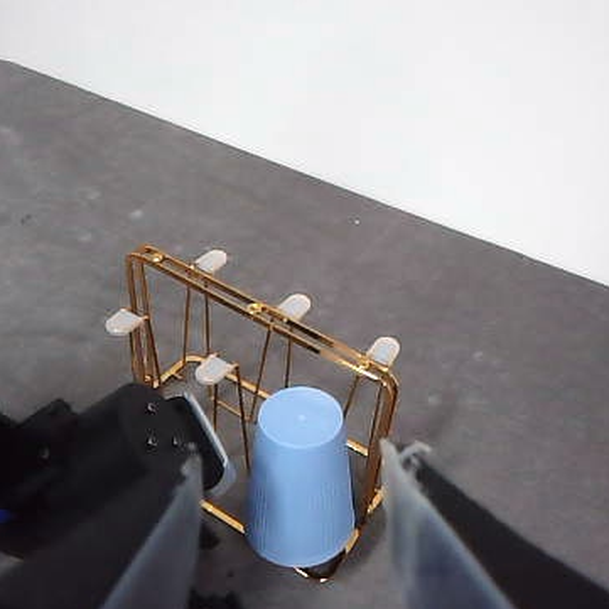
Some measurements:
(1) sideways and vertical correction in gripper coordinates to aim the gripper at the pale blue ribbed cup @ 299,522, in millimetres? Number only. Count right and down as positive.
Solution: -4, 240
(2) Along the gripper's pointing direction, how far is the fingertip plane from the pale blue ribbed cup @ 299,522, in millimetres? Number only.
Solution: 311
